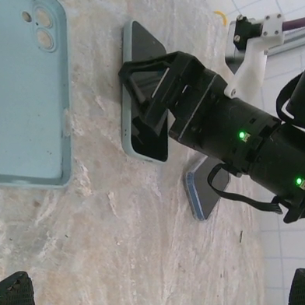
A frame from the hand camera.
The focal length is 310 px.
hand move to the empty light blue case @ [18, 95]	left: 99 millimeters, up: 29 millimeters, forward: 145 millimeters
axial distance tip to the grey-blue slab @ [202, 196]	285 millimeters
the grey-blue slab @ [202, 196] left-right offset	right: 58 millimeters
